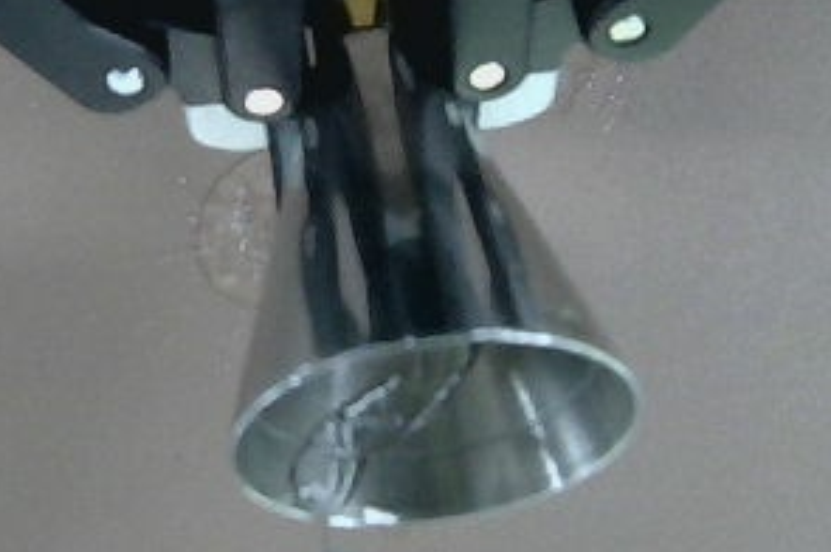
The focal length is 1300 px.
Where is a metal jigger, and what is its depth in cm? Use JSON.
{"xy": [443, 294], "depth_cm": 15.3}
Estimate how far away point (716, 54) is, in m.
0.330
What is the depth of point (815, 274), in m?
0.343
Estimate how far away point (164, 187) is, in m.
0.337
